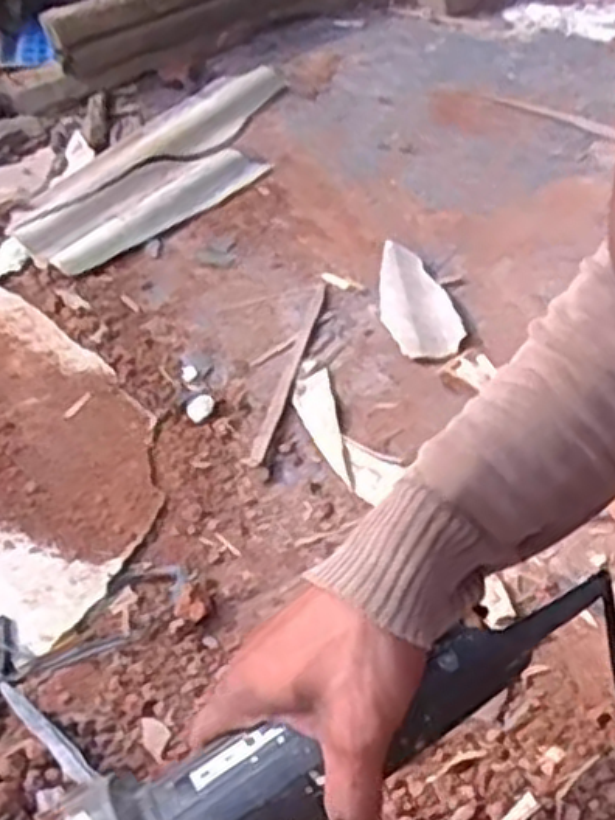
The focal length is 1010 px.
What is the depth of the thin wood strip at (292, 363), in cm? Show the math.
Endpoints: (326, 282), (252, 469)
Actual span ≈ 17.0 cm
Span in pixels = √((326 - 252)² + (469 - 282)²) = 201 px
Distance from the camera = focal length · actual span / span in pixels = 1010 · 17.0 / 201 = 85.4 cm
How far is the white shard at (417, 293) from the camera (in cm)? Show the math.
Endpoints: (384, 242), (458, 352)
Actual span ≈ 11.9 cm
Span in pixels = √((458 - 384)² + (352 - 242)²) = 133 px
Distance from the camera = focal length · actual span / span in pixels = 1010 · 11.9 / 133 = 90.4 cm
